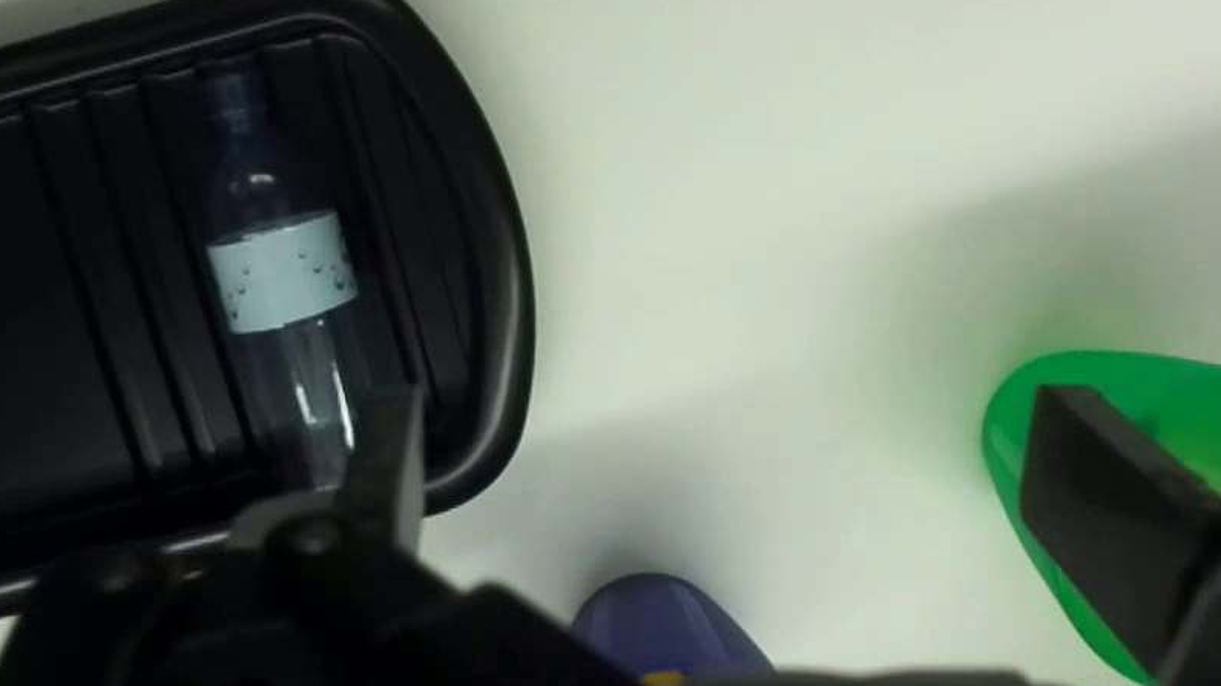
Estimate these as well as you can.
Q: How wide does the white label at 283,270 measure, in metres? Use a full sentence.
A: The width of the white label at 283,270 is 0.025 metres.
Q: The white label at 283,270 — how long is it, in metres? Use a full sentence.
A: Taking its longest dimension, the white label at 283,270 measures about 0.035 metres.
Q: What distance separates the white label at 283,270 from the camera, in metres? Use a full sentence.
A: The white label at 283,270 has a depth from the camera of 0.298 metres.
